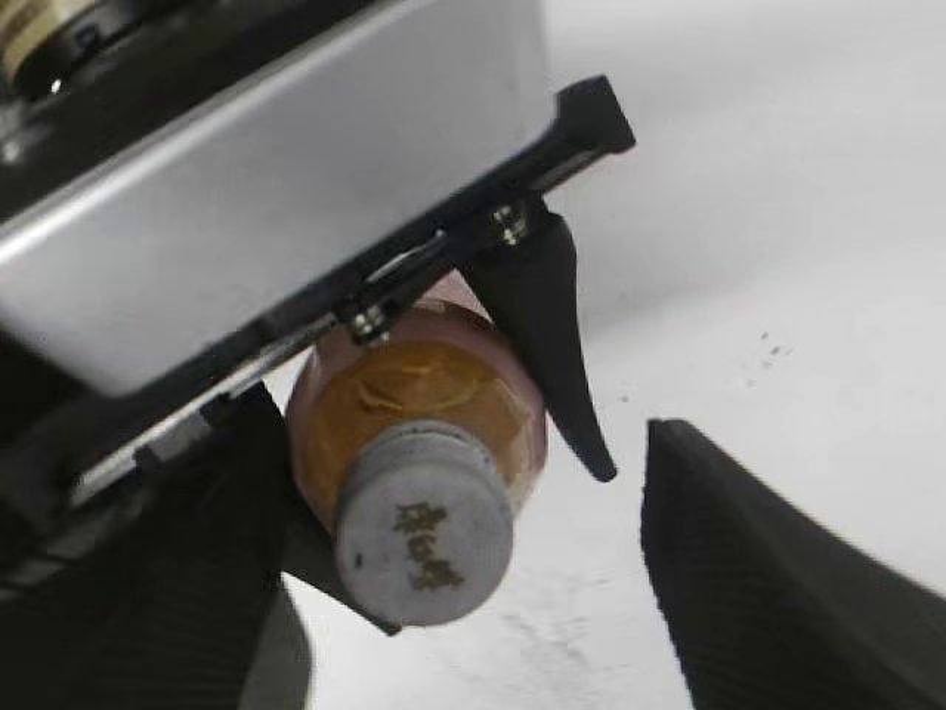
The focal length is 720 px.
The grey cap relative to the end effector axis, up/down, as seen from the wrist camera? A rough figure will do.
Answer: down: 2 mm
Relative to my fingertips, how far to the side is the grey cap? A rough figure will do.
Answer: left: 7 mm
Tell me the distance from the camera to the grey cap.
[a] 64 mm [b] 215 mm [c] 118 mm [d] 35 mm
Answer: [c]
